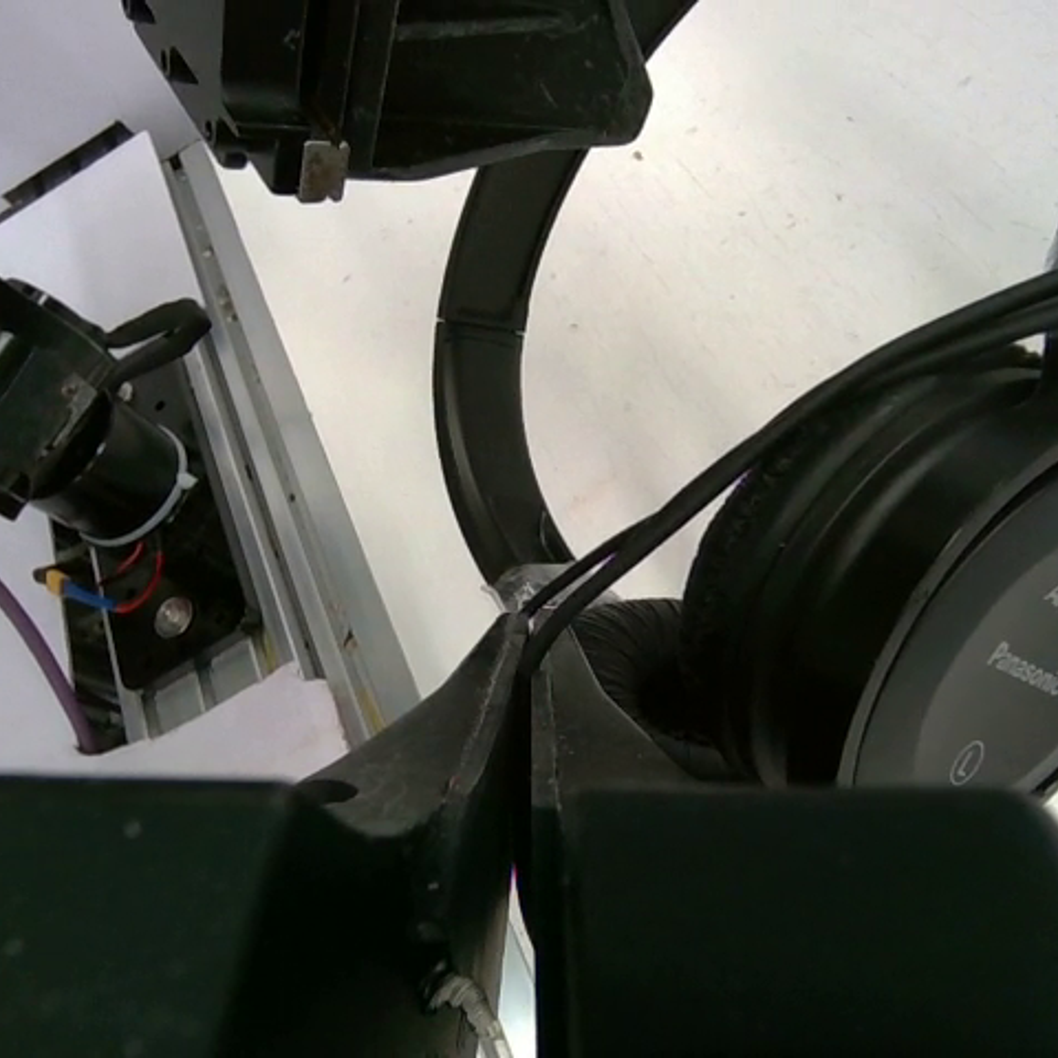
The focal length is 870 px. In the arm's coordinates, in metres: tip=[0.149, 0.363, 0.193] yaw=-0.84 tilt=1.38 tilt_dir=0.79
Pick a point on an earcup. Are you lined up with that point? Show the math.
Earcup: at (1008, 598)
Going straight down, the gripper lands at: (698, 815)
Error right in the image ≈ 0.077 m
Error up in the image ≈ -0.001 m
Image right, in the arm's axes = (cos(yaw), sin(yaw)) = (cos(-0.84), sin(-0.84)) = (0.667, -0.745)
Image up, in the arm's axes = (-sin(yaw), cos(yaw)) = (0.745, 0.667)
Move = error right · image right + error up · image up = 0.077 · (0.667, -0.745) + (-0.001) · (0.745, 0.667) = (0.051, -0.058) m
New position = tip + move = (0.149, 0.363) + (0.051, -0.058) = (0.200, 0.305) m
Distance to move = √(0.051² + (-0.058)²) = 0.077 m
Lined up (within 0.02 m)? 0.077 ≥ 0.02, so no
